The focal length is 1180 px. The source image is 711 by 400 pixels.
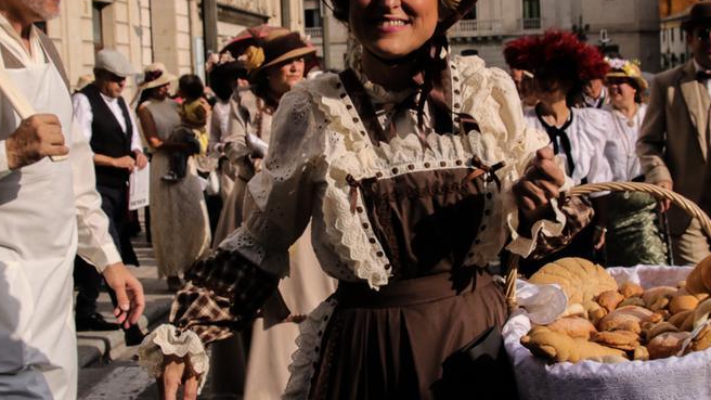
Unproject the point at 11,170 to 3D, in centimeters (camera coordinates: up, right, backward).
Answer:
(9, -102, -353)

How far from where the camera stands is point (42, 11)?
3.95 metres

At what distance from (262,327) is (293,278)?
316mm

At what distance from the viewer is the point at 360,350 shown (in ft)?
8.81

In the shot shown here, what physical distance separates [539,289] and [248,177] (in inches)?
170

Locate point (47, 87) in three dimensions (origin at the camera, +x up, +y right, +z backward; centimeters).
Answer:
(37, -102, -392)

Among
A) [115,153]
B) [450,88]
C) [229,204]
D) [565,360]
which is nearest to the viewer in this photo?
[565,360]

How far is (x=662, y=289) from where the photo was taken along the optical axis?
10.0 feet

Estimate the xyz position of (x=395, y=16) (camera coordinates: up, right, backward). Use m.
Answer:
(0.43, 0.09, -2.72)

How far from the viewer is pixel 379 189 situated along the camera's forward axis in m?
2.68

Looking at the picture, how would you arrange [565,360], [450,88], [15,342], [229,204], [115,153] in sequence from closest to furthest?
[565,360] → [450,88] → [15,342] → [229,204] → [115,153]

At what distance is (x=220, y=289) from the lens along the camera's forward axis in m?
2.85

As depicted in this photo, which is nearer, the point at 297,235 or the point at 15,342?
the point at 297,235

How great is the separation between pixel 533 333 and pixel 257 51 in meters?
5.17

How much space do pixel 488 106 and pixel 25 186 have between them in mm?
1679

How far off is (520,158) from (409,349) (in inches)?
21.8

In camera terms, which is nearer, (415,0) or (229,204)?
(415,0)

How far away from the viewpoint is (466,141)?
2762mm

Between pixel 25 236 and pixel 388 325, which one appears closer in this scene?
pixel 388 325

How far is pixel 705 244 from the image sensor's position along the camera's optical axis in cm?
698

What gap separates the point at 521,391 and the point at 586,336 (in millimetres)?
255

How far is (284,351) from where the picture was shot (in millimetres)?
6493

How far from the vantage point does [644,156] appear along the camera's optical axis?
712 cm
